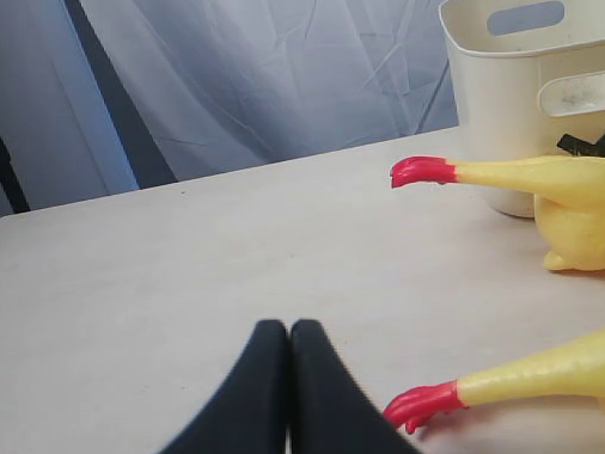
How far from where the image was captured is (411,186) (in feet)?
1.930

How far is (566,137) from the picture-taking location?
446 millimetres

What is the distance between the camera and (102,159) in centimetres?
106.9

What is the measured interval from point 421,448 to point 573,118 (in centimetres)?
26.1

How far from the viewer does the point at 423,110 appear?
2.757ft

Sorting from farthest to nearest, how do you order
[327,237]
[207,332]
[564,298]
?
[327,237] > [207,332] > [564,298]

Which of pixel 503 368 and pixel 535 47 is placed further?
pixel 535 47

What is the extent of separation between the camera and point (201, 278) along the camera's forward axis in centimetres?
52.5

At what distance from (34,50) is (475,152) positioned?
0.789 meters

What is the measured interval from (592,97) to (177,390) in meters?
0.521

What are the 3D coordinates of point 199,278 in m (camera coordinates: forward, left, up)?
(0.526, 0.093, -0.046)

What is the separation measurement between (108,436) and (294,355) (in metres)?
0.335

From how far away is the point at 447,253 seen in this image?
481 millimetres

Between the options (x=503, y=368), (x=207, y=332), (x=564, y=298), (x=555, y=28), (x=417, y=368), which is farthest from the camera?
(x=555, y=28)

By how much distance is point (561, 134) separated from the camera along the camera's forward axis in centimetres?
44.4

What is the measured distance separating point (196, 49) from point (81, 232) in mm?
348

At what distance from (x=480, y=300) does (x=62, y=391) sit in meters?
0.309

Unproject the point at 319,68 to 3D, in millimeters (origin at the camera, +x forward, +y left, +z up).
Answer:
(826, -25, 224)

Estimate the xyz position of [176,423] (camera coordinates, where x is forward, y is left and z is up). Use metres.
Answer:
(0.385, 0.082, -0.127)

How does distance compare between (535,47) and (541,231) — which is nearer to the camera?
(541,231)

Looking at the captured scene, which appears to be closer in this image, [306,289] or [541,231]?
[541,231]

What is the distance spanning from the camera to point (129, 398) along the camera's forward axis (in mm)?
413

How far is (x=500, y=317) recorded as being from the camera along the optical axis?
408 mm
